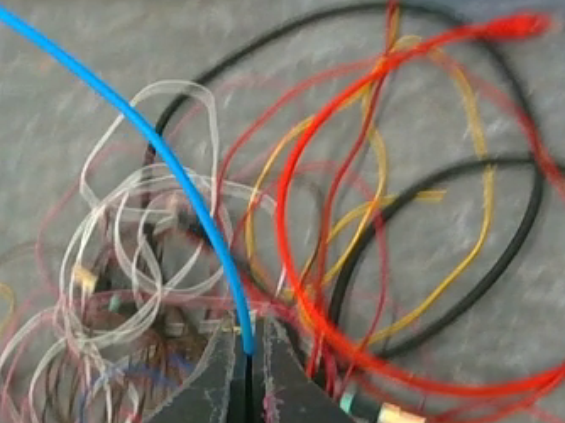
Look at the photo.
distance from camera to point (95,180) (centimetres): 49
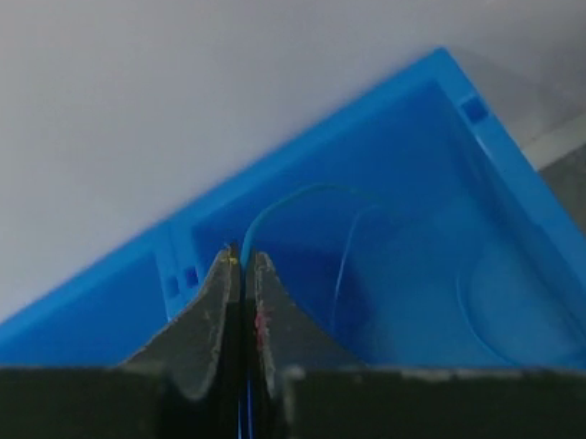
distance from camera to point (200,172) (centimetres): 26
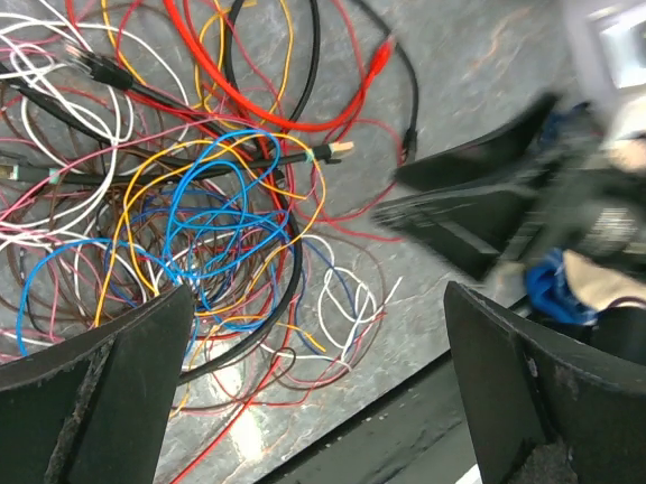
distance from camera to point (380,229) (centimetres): 41
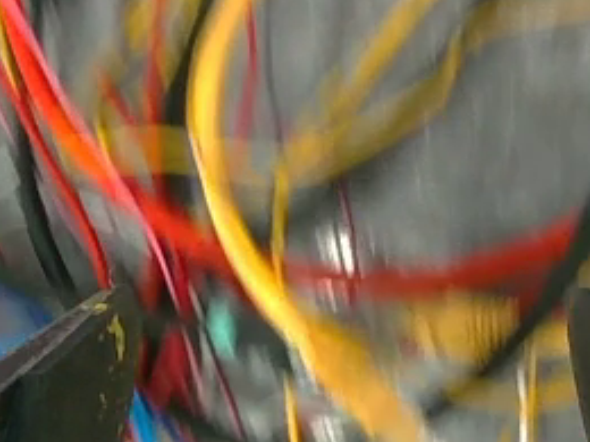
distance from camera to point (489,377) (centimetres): 22
